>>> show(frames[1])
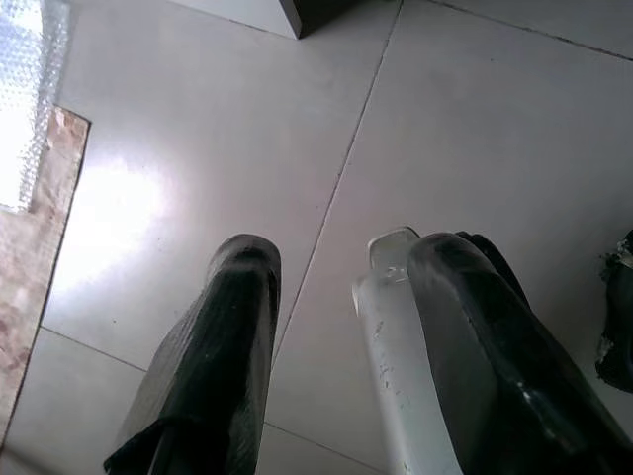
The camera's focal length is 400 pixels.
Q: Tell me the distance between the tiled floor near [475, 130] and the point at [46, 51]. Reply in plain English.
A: The vector from the tiled floor near [475, 130] to the point at [46, 51] has a length of 0.615 m.
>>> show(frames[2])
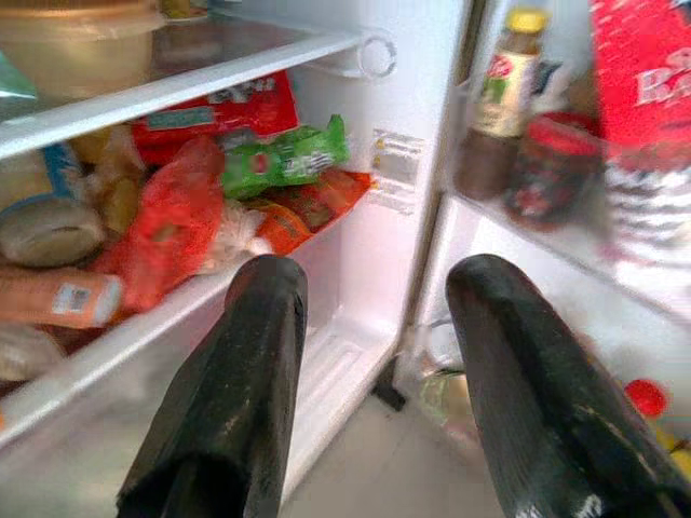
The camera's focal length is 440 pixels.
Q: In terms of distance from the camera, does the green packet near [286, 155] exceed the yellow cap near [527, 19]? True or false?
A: true
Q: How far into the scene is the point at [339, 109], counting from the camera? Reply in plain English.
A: From the look of it, the point at [339, 109] is 0.587 m from the camera.
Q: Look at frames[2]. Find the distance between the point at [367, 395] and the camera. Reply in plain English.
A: From the look of it, the point at [367, 395] is 0.754 m from the camera.
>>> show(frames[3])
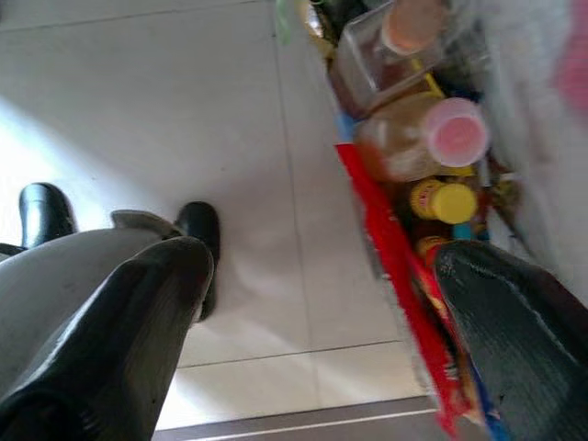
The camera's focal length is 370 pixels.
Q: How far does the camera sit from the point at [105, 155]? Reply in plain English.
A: In camera coordinates, the point at [105, 155] has a depth of 0.619 m.
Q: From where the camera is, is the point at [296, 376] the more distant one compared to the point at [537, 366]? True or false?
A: true
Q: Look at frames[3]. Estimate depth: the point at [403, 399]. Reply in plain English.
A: The distance between the camera and the point at [403, 399] comes out to 0.700 m.
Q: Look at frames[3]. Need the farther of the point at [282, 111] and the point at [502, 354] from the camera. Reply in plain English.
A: From the camera's viewpoint, the farther of the point at [282, 111] and the point at [502, 354] is the point at [282, 111].
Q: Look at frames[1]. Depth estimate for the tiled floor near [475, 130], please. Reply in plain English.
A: From the look of it, the tiled floor near [475, 130] is 0.496 m from the camera.
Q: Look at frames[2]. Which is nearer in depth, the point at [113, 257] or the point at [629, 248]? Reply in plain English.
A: Of the point at [113, 257] and the point at [629, 248], nearest the camera position is the point at [629, 248].
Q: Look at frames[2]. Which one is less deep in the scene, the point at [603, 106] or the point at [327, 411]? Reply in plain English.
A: Between the point at [603, 106] and the point at [327, 411], the one closer to the camera is the point at [603, 106].
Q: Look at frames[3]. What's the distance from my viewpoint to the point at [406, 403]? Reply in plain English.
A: The z-distance from the camera to the point at [406, 403] is 0.705 m.
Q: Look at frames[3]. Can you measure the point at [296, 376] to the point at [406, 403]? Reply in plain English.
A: As the crow flies, the point at [296, 376] to the point at [406, 403] is 0.223 m.
